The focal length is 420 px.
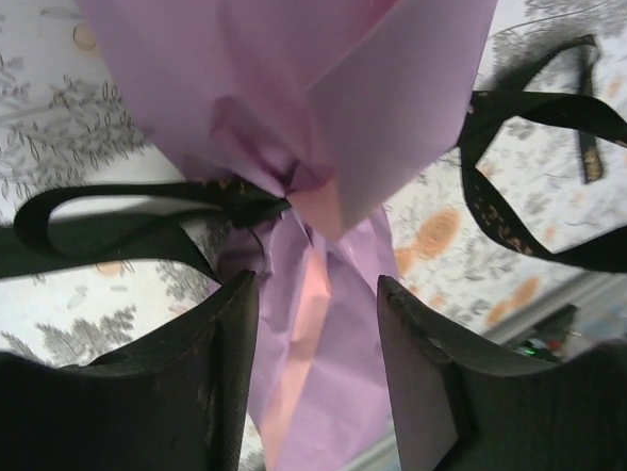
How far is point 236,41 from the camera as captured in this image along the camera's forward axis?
11.5cm

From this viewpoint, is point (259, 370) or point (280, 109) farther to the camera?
point (259, 370)

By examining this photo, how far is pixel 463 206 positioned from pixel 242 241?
18.7cm

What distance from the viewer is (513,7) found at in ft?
0.778

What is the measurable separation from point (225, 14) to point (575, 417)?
11.5cm

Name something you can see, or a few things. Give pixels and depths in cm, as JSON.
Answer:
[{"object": "paper", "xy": [296, 79], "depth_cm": 12.4}]

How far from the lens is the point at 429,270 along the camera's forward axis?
1.035ft

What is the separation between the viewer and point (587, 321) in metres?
0.555

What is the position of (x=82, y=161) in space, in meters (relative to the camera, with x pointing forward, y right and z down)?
(0.162, -0.091, -0.029)

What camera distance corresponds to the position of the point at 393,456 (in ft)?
1.426

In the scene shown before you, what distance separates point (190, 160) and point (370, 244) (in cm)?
8.7

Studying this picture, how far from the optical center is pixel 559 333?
49.2 cm

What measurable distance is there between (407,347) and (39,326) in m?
0.169

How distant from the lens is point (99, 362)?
0.235ft

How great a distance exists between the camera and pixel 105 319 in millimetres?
199

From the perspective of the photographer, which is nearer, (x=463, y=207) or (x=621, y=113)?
(x=463, y=207)

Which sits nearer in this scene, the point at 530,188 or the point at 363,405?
the point at 363,405

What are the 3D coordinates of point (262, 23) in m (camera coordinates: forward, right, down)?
(0.114, -0.014, -0.059)
